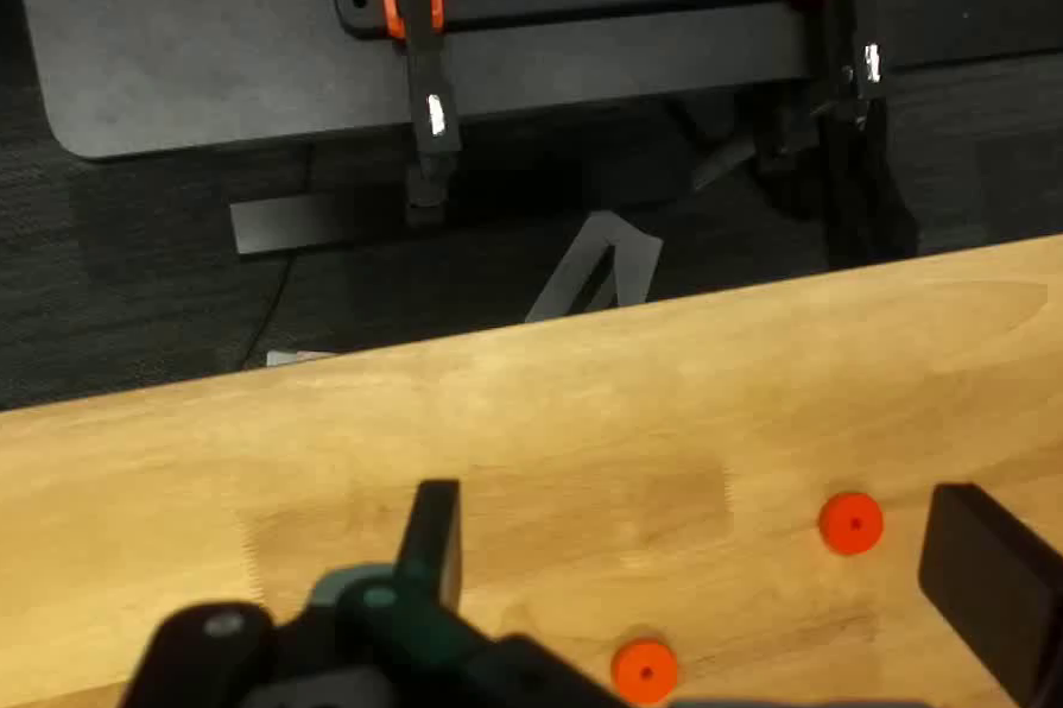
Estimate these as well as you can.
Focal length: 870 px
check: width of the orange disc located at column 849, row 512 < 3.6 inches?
yes
